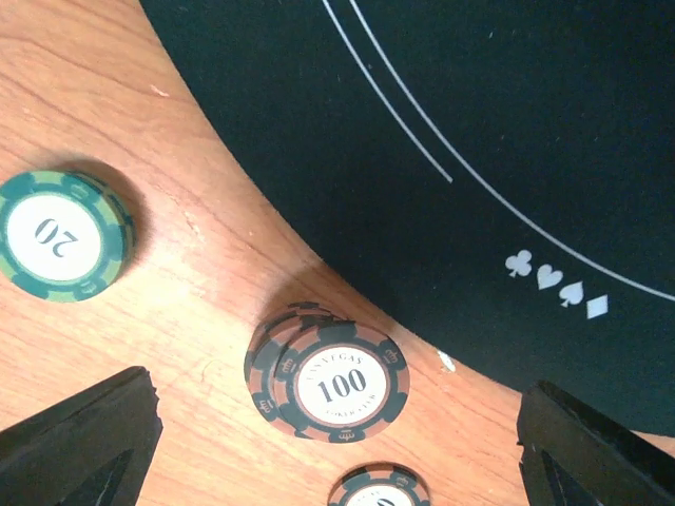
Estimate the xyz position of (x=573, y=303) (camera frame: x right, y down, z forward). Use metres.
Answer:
(0.080, 0.017, 0.139)

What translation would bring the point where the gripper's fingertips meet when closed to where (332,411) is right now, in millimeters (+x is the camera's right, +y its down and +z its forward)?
(-3, 13, 27)

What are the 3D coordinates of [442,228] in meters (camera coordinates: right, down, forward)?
(0.033, -0.008, 0.131)

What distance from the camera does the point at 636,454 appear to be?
59 millimetres

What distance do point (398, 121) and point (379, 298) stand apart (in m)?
0.056

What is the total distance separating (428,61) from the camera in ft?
0.389

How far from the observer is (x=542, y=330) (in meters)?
0.141

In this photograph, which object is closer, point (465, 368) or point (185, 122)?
point (185, 122)

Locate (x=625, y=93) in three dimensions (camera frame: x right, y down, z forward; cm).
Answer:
(8.6, -4.8, 12.2)

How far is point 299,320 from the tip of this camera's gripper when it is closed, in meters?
0.032

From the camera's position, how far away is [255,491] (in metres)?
0.157

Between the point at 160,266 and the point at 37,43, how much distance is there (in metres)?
0.072

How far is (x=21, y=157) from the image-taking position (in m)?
0.124

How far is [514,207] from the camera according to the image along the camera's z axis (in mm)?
130

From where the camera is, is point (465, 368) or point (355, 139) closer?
point (355, 139)

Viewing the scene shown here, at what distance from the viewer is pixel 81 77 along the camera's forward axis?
11.9cm

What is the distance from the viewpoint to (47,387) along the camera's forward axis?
0.144 meters

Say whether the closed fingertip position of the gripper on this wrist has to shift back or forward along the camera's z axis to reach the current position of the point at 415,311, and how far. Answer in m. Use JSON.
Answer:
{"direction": "forward", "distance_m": 0.043}

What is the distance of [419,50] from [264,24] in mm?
45

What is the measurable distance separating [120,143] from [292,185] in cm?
5.3

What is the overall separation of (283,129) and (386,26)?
0.135 feet

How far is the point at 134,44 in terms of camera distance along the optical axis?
0.117 m

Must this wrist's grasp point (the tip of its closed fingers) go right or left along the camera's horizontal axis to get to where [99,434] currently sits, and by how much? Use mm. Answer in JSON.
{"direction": "left", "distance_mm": 44}

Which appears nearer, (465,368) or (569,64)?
(569,64)
